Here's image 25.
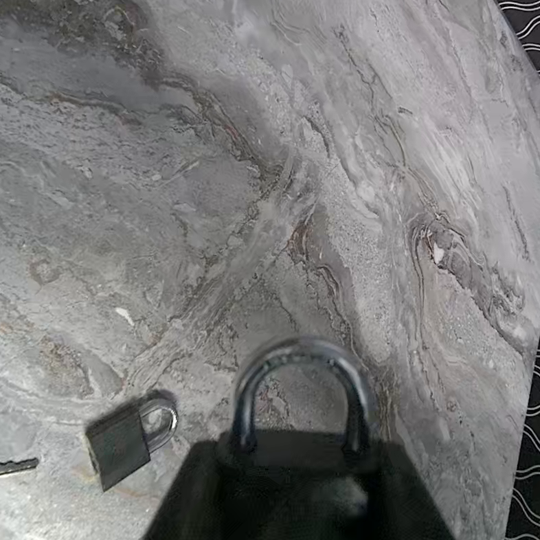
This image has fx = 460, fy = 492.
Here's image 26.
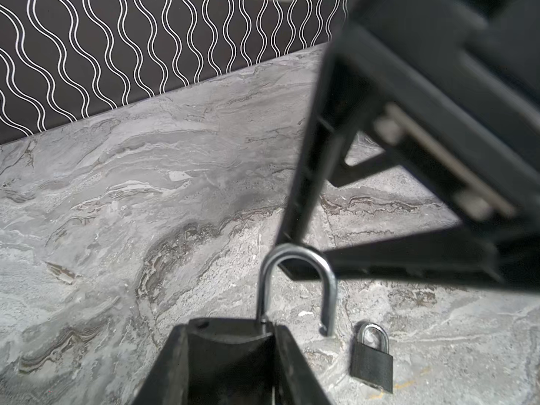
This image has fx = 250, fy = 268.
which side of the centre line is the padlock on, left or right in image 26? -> right
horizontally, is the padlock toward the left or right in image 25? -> left
